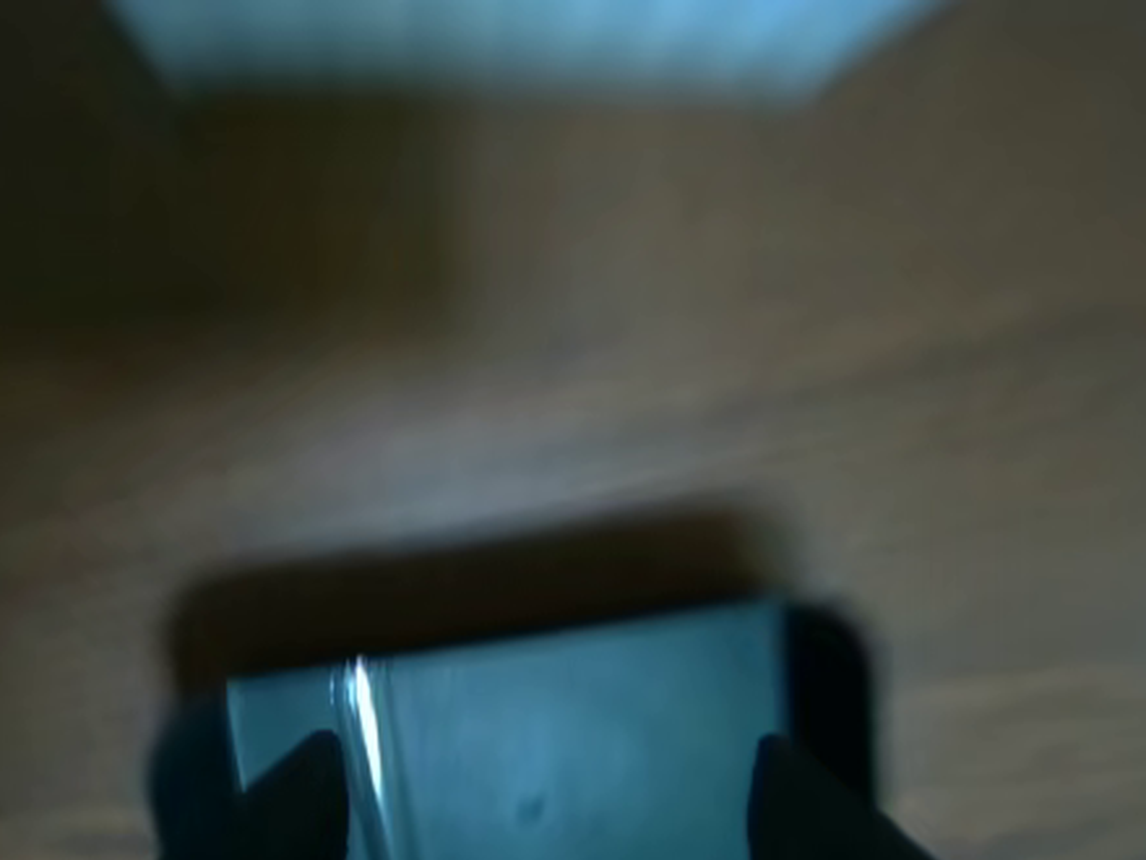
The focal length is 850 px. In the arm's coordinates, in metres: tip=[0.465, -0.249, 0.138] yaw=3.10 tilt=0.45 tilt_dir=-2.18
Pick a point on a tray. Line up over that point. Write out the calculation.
Tray: at (561, 757)
Going straight down, the gripper lands at: (445, 551)
Offset right in the picture: about 0.034 m
Offset up in the picture: about -0.062 m
Picture right, in the arm's axes = (cos(yaw), sin(yaw)) = (cos(3.10), sin(3.10)) = (-0.999, 0.042)
Picture up, in the arm's axes = (-sin(yaw), cos(yaw)) = (-0.042, -0.999)
Move = offset right * picture right + offset up * picture up = 0.034 * (-0.999, 0.042) + (-0.062) * (-0.042, -0.999) = (-0.031, 0.063) m
New position = tip + move = (0.465, -0.249) + (-0.031, 0.063) = (0.434, -0.186) m
Distance to move = sqrt((-0.031)^2 + 0.063^2) = 0.070 m
Lined up to begin with (within 0.02 m)? 0.070 >= 0.02, so no
